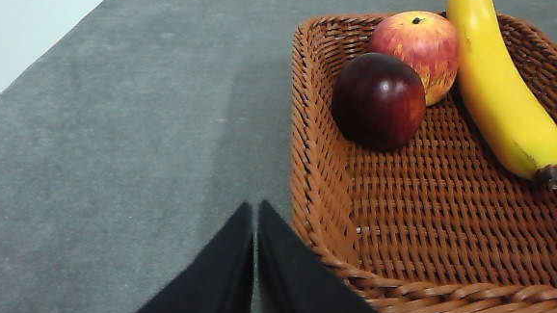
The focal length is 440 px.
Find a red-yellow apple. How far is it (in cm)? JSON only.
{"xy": [418, 37], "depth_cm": 32.1}
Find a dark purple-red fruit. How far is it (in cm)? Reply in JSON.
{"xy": [378, 96], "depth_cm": 28.6}
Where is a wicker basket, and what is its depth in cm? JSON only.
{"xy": [444, 239], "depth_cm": 24.8}
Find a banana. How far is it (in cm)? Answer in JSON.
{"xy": [519, 130], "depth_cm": 27.3}
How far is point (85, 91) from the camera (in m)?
0.421
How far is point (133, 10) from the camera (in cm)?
63.2
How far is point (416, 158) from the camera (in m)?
0.307
